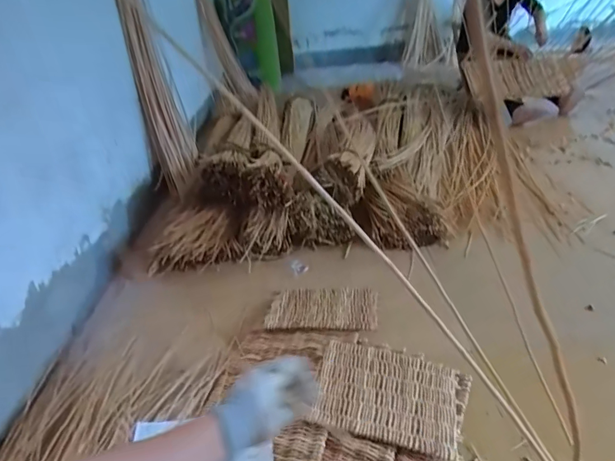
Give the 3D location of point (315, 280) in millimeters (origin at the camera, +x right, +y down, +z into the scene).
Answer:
(29, 184, 1584)

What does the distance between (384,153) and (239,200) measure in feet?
2.334

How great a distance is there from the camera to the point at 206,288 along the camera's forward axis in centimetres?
147.9

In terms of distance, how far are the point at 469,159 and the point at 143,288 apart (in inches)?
64.01

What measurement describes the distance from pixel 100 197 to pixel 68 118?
0.377 meters

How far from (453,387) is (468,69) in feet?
7.210

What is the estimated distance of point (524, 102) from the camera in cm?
248.1

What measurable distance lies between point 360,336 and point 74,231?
3.086 ft

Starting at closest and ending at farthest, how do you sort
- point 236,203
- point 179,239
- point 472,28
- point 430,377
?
point 430,377
point 179,239
point 236,203
point 472,28

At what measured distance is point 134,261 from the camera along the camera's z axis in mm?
1559

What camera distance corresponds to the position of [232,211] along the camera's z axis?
1.692m

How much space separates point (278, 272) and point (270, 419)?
3.339 feet

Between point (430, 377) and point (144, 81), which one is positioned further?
point (144, 81)

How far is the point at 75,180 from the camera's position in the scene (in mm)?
1266

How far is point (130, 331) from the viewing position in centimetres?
132.5

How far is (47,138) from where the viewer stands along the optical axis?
105.1 cm

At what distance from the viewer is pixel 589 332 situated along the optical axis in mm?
1175

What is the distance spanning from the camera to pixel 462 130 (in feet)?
8.109

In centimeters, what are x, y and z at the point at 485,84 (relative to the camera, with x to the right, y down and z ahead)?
(106.8, -87.4, 260.5)

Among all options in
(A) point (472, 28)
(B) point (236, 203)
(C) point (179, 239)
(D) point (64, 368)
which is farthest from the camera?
(A) point (472, 28)

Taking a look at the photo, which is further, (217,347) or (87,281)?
(87,281)

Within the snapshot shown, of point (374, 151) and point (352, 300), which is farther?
point (374, 151)

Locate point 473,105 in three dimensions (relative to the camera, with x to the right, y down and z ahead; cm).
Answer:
(100.2, -75.5, 262.2)
